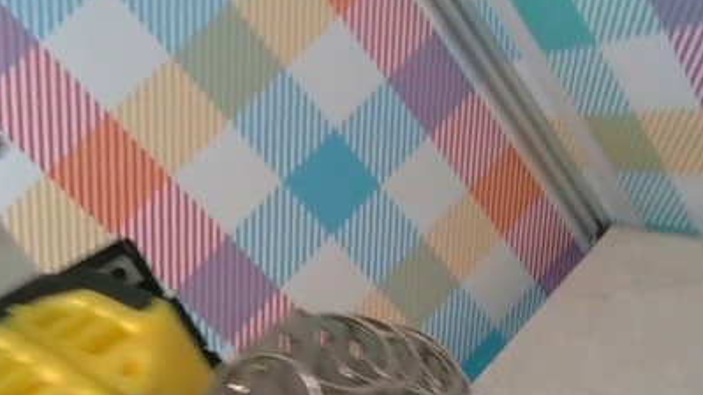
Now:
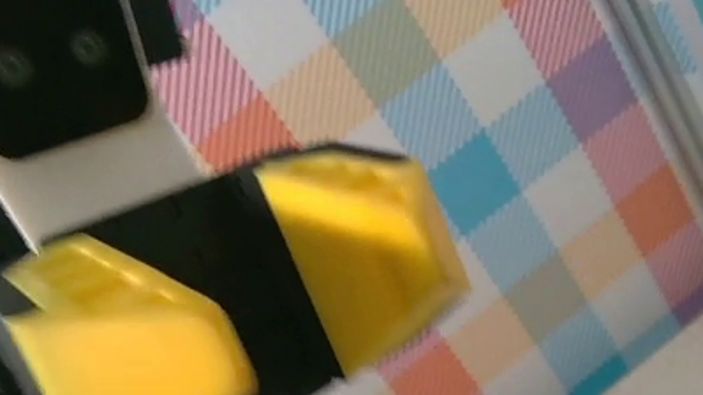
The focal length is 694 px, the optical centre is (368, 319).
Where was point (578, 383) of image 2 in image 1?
[463, 361]
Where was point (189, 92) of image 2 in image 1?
[34, 118]
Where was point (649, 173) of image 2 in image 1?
[495, 156]
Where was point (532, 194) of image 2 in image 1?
[391, 186]
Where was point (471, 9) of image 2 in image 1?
[306, 16]
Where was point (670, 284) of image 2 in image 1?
[531, 257]
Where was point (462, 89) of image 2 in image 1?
[309, 92]
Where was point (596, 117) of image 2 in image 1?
[439, 108]
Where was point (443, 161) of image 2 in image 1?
[300, 163]
